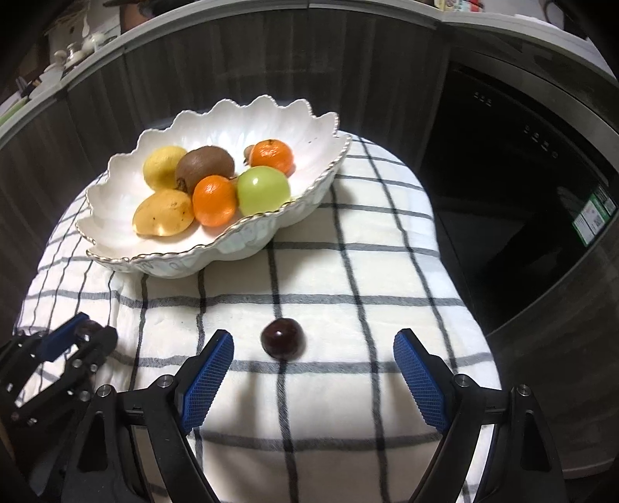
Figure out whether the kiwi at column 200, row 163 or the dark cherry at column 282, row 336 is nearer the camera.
the dark cherry

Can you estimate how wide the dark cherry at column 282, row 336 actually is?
approx. 2.6 cm

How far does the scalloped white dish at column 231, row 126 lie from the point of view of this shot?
approx. 28.2 cm

